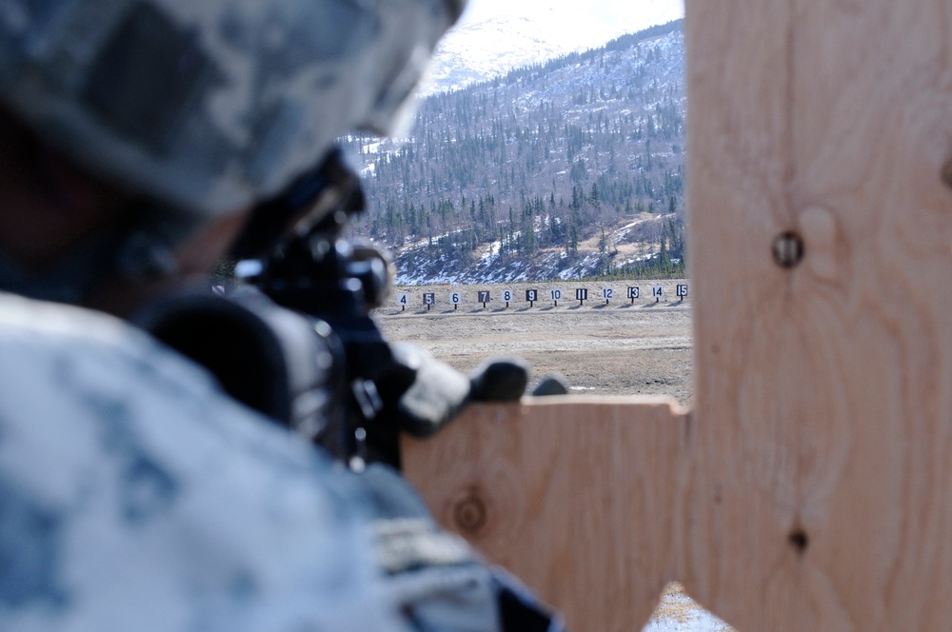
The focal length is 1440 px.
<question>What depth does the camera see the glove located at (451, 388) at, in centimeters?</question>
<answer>about 142.3 centimeters</answer>
